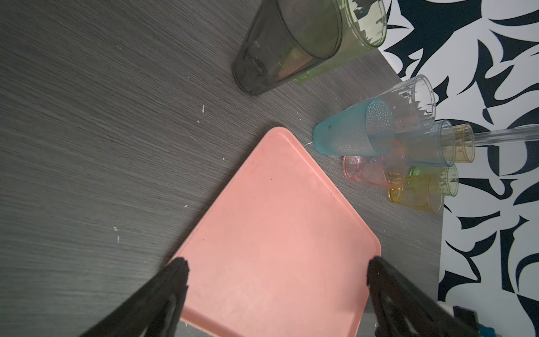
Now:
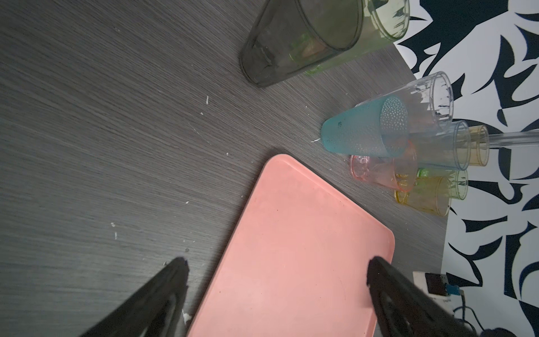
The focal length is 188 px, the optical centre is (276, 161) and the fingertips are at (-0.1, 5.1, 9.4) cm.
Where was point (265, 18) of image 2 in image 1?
[254, 32]
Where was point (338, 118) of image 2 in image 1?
[328, 122]
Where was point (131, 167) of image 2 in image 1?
[132, 174]
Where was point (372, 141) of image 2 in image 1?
[359, 141]
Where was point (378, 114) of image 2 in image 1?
[363, 116]
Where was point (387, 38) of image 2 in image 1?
[367, 46]
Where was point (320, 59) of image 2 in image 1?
[305, 68]
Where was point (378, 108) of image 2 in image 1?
[363, 110]
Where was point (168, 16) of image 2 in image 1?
[165, 33]
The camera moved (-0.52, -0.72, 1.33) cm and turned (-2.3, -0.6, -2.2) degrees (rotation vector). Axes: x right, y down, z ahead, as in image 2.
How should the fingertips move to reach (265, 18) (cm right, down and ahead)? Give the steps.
Same point in image 1: (254, 32)
Lens distortion: small
With the camera's turn undone = (254, 32) rotated by (2.3, 0.6, 2.2) degrees = (261, 20)
Shift in x = 261 − 265 = -4 px, too small to triangulate
Depth by eye ≈ 18.0 cm
Right of the camera ≈ -1.1 cm
Down from the camera ≈ -12.7 cm
Offset = (right, down, depth) − fingertips = (-1.1, -12.7, 18.0) − (-0.1, 5.1, 9.4) = (-1.0, -17.8, 8.6) cm
Is that point where the fingertips would close? no
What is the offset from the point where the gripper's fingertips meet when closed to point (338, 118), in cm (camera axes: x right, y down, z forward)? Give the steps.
Same point in image 1: (328, 122)
Lens distortion: small
With the camera's turn undone = (328, 122) rotated by (2.3, 0.6, 2.2) degrees = (332, 116)
Shift in x = 332 − 338 = -6 px, too small to triangulate
Depth by eye ≈ 30.4 cm
Right of the camera ≈ 10.0 cm
Down from the camera ≈ -6.4 cm
Offset = (right, down, depth) − fingertips = (10.0, -6.4, 30.4) − (-0.1, 5.1, 9.4) = (10.1, -11.5, 21.0) cm
Is that point where the fingertips would close? no
